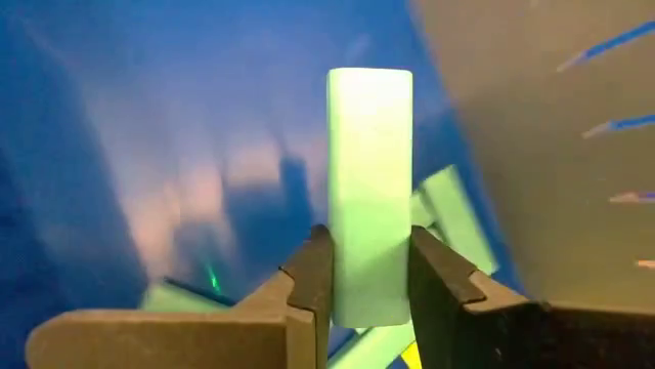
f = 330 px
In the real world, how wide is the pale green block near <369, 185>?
Probably around 2.1 cm.
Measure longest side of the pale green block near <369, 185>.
About 6.6 cm.
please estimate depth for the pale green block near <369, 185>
8.6 cm from the camera.
